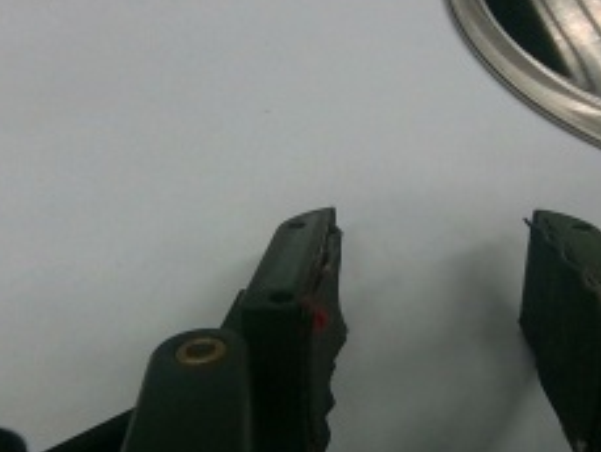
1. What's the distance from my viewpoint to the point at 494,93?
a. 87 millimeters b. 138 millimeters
b
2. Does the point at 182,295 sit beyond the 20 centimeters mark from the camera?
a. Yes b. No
b
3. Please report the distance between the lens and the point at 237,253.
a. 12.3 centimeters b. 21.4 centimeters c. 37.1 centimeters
a
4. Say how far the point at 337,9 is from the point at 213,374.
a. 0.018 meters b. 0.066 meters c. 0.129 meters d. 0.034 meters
c
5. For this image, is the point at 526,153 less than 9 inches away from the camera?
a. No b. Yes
b
